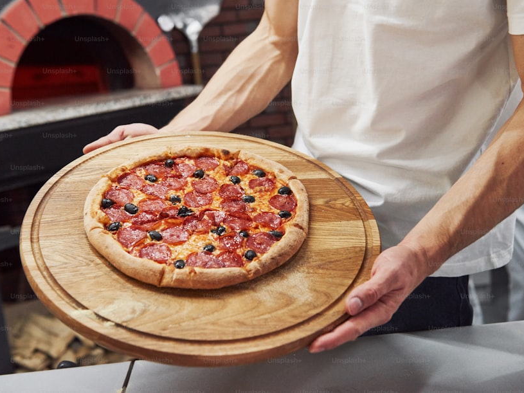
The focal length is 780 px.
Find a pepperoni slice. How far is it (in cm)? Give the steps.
Position in the image: (204, 260)
Opposite edges: (186, 258), (224, 264)
Apparent size = √((224 − 186)² + (264 − 258)²) = 38 px
Physical size ≈ 5.2 cm
Depth = focal length × physical size / apparent size = 780 × 5.2 / 38 = 106.7 cm
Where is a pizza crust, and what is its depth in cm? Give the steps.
Position in the image: (193, 272)
Opposite edges: (85, 231), (307, 224)
Apparent size = √((307 − 85)² + (231 − 224)²) = 222 px
Physical size ≈ 29.1 cm
Depth = focal length × physical size / apparent size = 780 × 29.1 / 222 = 102.2 cm
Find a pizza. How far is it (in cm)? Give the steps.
Position in the image: (197, 216)
Opposite edges: (83, 220), (307, 214)
Apparent size = √((307 − 83)² + (220 − 214)²) = 224 px
Physical size ≈ 32.5 cm
Depth = focal length × physical size / apparent size = 780 × 32.5 / 224 = 113.2 cm
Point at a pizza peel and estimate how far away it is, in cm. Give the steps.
Position in the image: (198, 312)
Opposite edges: (23, 265), (368, 271)
Apparent size = √((368 − 23)² + (271 − 265)²) = 345 px
Physical size ≈ 43.0 cm
Depth = focal length × physical size / apparent size = 780 × 43.0 / 345 = 97.2 cm
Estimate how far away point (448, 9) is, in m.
1.050
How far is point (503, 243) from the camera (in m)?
1.204
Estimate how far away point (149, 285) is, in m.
0.985
